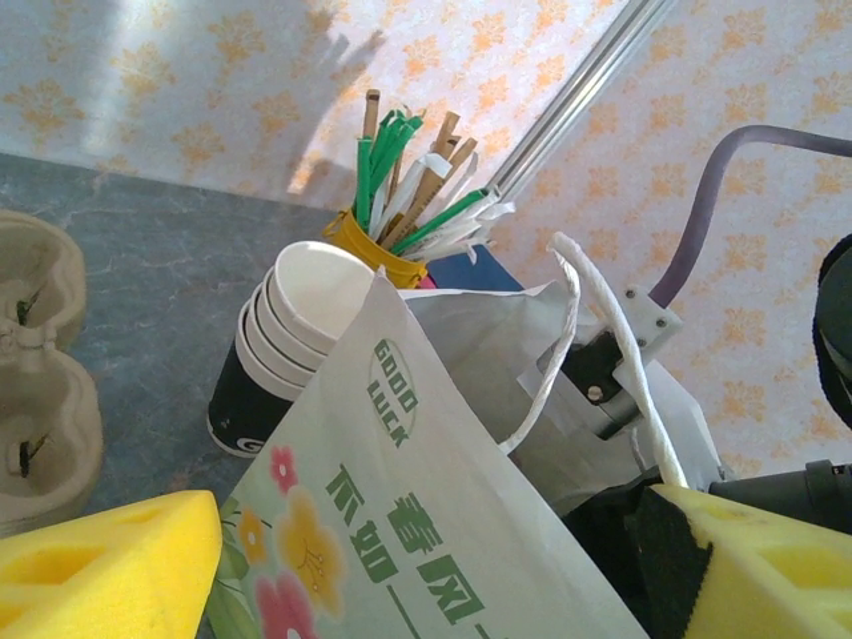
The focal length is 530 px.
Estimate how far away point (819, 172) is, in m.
0.60
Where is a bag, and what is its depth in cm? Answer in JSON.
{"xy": [380, 518], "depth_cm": 19.0}
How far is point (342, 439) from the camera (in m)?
0.21
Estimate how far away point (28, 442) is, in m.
0.29
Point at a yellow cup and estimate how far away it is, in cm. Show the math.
Position in the image: (344, 233)
Opposite edges: (333, 222), (419, 283)
Size in pixels = √((419 - 333)² + (283 - 222)²) = 105 px
Physical size ≈ 10.6 cm
Distance = focal length × physical size / size in pixels = 530 × 10.6 / 105 = 53.5 cm
